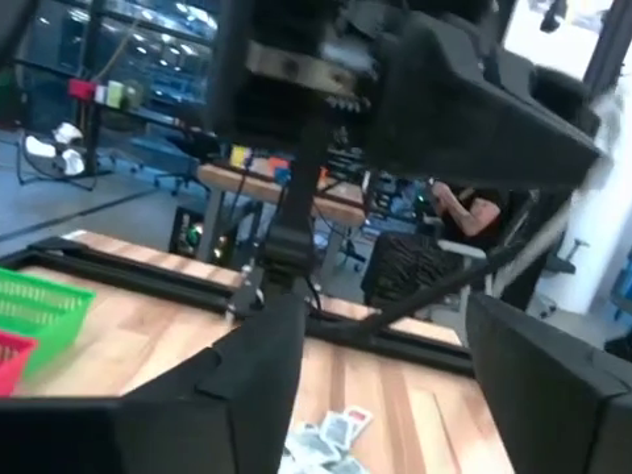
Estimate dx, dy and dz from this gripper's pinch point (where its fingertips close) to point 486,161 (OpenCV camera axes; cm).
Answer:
(4.0, -4.6, 3.3)

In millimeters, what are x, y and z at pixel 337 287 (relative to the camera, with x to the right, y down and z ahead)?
(155, 348, 2929)

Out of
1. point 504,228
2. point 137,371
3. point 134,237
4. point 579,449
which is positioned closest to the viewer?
point 579,449

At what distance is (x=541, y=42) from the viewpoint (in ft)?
13.008

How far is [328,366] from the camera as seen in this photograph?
59.5 centimetres

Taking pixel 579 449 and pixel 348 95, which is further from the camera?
pixel 348 95

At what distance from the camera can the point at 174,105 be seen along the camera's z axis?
416.5 centimetres

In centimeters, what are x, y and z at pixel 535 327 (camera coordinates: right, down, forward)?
(4.3, 1.8, 8.0)

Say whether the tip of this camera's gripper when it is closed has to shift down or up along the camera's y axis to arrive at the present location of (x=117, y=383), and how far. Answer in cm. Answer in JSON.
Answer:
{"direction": "down", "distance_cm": 13.5}

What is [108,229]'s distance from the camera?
319.7cm

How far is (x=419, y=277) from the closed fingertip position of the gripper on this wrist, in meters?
2.165

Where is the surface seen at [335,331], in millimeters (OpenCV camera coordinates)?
(31, 147, 663)

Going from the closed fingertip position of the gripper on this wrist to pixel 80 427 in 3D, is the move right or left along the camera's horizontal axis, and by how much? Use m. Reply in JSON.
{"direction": "left", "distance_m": 0.038}

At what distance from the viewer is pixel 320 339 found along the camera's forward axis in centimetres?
66.6

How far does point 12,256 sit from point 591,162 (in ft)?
2.396

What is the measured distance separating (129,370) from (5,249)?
2.548 m

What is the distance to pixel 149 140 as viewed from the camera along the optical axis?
4.364m

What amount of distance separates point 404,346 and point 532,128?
0.590 m

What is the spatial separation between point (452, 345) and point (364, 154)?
2.033 feet

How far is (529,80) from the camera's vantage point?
0.189 m

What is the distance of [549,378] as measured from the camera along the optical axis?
0.067 m

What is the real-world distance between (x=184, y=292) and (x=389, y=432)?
36.7 cm

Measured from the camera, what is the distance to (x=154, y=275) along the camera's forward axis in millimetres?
708

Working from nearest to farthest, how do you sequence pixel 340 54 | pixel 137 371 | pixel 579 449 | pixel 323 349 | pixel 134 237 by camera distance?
pixel 579 449 → pixel 340 54 → pixel 137 371 → pixel 323 349 → pixel 134 237

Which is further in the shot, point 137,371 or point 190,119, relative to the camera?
point 190,119

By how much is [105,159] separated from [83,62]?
3.019ft

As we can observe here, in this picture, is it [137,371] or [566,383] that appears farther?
[137,371]
